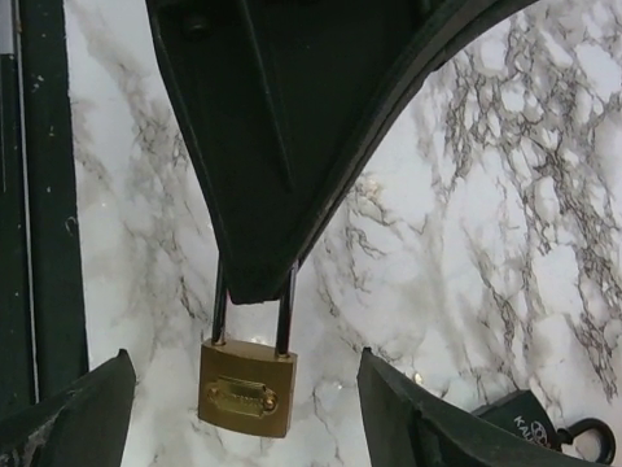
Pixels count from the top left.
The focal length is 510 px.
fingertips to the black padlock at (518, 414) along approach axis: 8.1 cm.
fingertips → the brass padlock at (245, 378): 0.5 cm.
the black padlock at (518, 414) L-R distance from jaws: Right by 17.9 cm.
